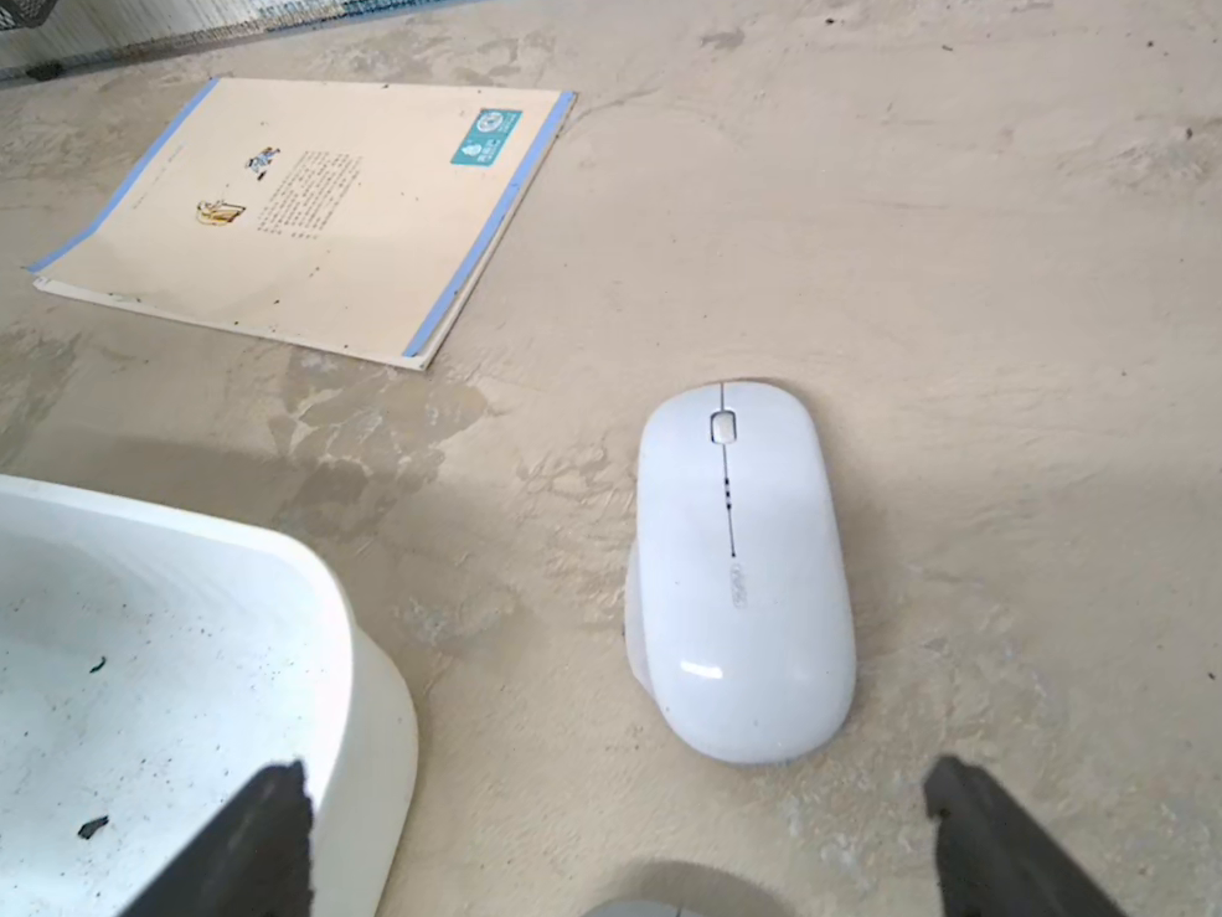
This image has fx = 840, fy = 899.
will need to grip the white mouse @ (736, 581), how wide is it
Somewhere near 6 cm.
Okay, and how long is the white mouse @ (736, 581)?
around 11 cm
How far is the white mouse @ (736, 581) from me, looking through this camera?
The depth is 23 cm.
